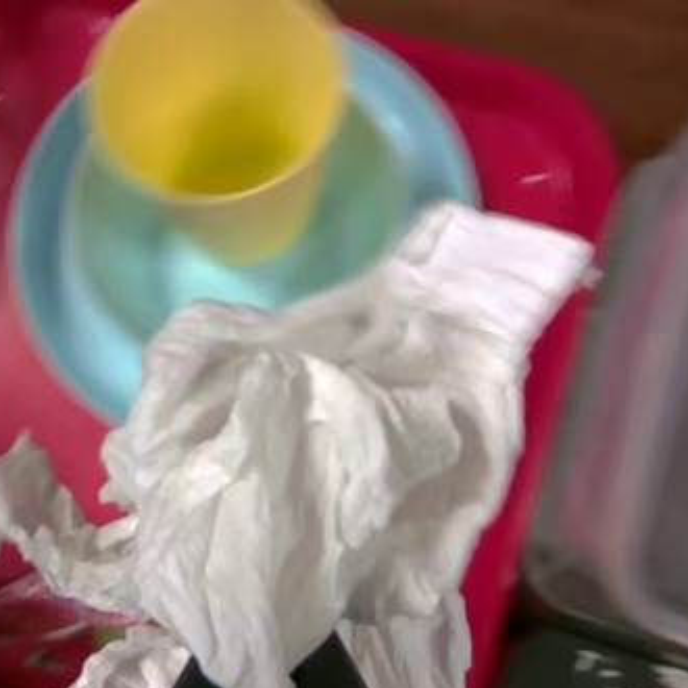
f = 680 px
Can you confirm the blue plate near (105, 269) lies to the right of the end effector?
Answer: Nope
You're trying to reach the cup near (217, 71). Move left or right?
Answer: Left.
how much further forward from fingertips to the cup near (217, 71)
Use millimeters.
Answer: 163 millimeters ahead.
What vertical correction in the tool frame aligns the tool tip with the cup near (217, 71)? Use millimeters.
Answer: Move the gripper 69 millimeters up.
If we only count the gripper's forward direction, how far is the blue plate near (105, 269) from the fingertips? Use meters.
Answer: Approximately 0.199 meters.
